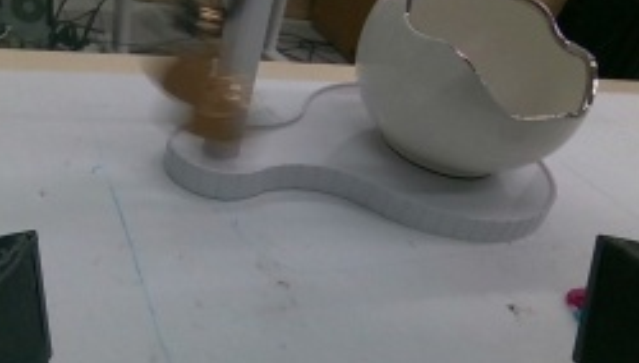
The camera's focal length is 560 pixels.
A string stretched from the spot at (474, 182) to the spot at (52, 88) would measure 266 mm.
The camera sees the spot at (548, 292) at a depth of 297 mm.
In camera coordinates, the spot at (474, 182) has a depth of 347 mm.
distance from the spot at (438, 361) to the spot at (315, 19) is roughly 2649 mm
In camera coordinates, the spot at (509, 267) has a depth of 307 mm.
From the viewpoint of this photo, the spot at (236, 103) is 275 mm away.
The spot at (52, 88) has a depth from the camera of 335 mm.
